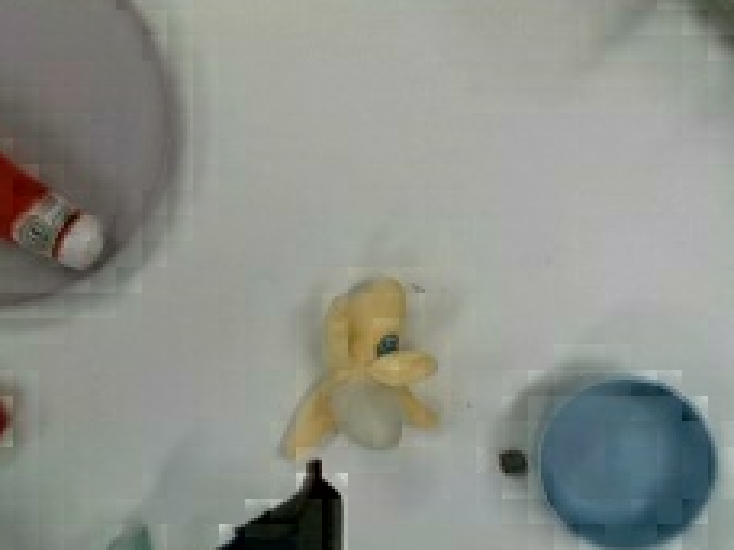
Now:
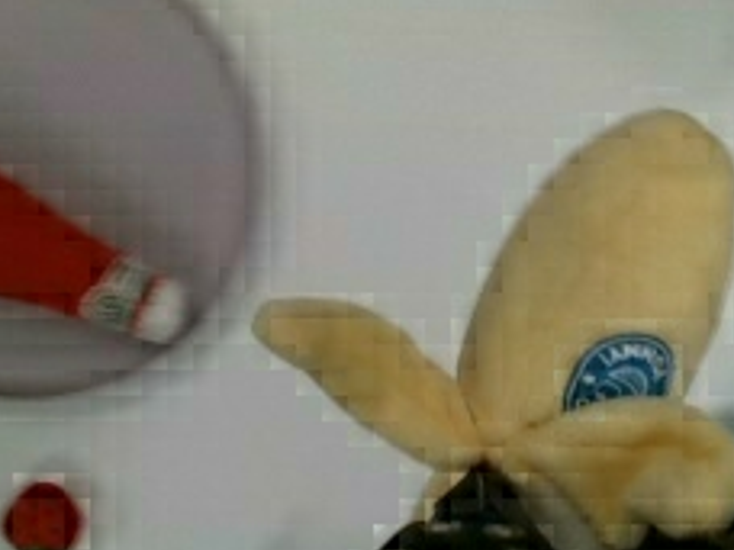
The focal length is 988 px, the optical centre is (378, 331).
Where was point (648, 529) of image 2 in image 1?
moved
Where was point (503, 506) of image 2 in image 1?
on the gripper
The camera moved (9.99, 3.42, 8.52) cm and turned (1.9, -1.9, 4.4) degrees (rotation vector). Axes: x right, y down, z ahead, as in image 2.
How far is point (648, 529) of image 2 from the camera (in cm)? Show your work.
Same point in image 1: it moved, so can't triangulate
Depth by eye ≈ 14.8 cm
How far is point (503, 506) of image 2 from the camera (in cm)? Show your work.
Same point in image 1: it moves with the camera, so can't triangulate
Depth by eye ≈ 14.9 cm
